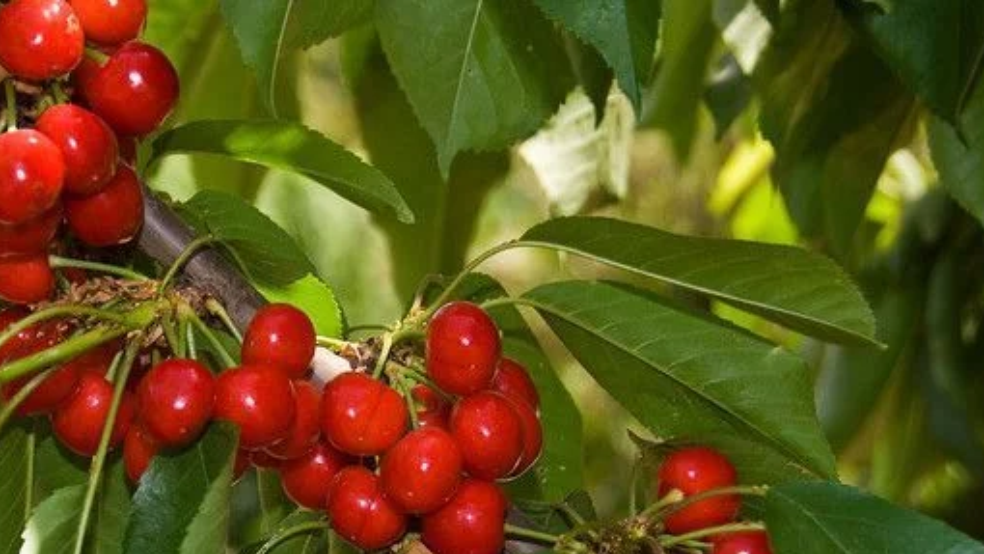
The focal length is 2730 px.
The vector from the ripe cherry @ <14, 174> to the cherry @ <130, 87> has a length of 1.7 inches.
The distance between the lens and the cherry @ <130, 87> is 23.6 inches.
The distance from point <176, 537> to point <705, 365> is 5.2 inches.
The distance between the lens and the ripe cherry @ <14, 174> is 22.5 inches.
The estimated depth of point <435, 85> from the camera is 25.3 inches.
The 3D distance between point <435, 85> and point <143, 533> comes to 5.5 inches.
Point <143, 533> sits 22.5 inches from the camera.
